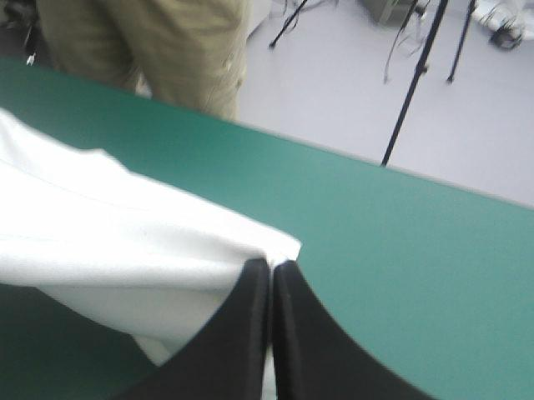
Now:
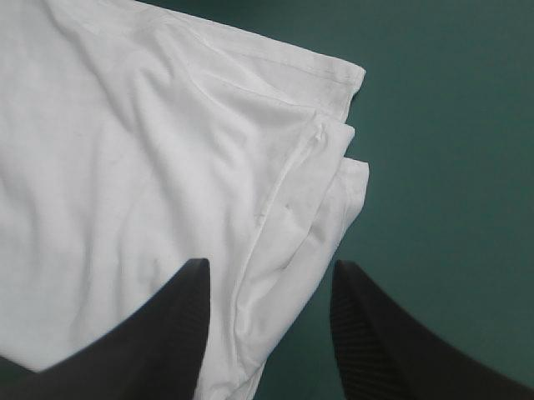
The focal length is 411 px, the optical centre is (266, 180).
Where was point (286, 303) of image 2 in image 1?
out of view
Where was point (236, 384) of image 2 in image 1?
out of view
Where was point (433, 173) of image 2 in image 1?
out of view
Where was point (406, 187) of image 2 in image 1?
out of view
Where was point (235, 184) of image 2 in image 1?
out of view
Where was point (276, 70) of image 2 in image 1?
out of view
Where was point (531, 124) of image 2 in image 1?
out of view
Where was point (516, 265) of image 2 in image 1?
out of view
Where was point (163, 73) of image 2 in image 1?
out of view
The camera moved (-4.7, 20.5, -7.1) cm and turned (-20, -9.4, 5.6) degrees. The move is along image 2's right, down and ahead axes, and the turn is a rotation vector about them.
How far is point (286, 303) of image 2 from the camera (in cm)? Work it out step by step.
Match in image 1: out of view, so can't triangulate
Estimated depth ≈ 32.3 cm
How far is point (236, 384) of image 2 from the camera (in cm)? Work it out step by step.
Match in image 1: out of view, so can't triangulate
Estimated depth ≈ 30.5 cm
